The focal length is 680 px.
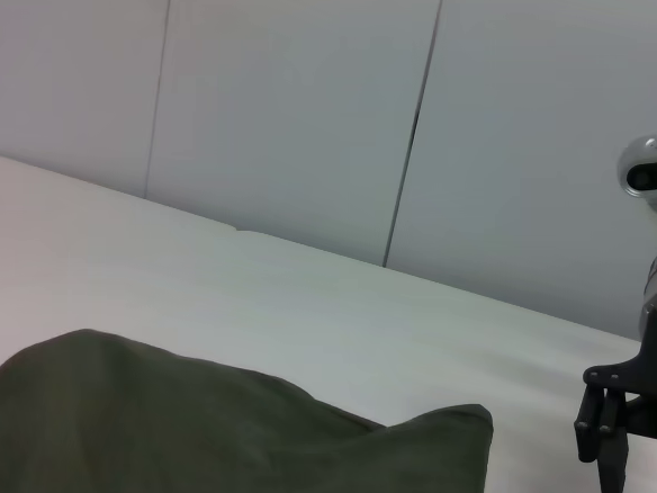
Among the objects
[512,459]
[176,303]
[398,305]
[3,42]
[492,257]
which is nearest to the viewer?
[512,459]

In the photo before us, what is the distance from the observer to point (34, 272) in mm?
625

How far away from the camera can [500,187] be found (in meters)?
0.84

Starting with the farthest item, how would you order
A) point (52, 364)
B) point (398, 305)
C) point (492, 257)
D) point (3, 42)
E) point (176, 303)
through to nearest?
point (3, 42) > point (492, 257) > point (398, 305) > point (176, 303) > point (52, 364)

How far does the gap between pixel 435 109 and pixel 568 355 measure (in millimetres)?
340

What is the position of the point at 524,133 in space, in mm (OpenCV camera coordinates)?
(233, -135, 817)

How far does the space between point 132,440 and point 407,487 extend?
132mm

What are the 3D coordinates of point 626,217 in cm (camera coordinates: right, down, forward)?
(34.4, -3.3, 79.6)

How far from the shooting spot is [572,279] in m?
0.83

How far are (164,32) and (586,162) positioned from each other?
0.59m

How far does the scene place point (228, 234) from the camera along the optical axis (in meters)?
0.90

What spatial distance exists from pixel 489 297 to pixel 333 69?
354 mm

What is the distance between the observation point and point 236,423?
1.155 ft

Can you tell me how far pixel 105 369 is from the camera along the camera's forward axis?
0.34 metres

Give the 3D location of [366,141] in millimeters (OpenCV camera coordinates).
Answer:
(49, -136, 885)

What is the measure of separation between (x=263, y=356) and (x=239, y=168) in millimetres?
469

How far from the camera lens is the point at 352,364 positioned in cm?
55.3

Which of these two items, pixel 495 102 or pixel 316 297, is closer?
pixel 316 297

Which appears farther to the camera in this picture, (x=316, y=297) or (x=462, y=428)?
(x=316, y=297)

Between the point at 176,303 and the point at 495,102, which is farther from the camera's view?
the point at 495,102

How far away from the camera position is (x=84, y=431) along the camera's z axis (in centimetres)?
31.7

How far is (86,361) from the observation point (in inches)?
13.39

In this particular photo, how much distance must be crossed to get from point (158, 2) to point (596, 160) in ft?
2.02
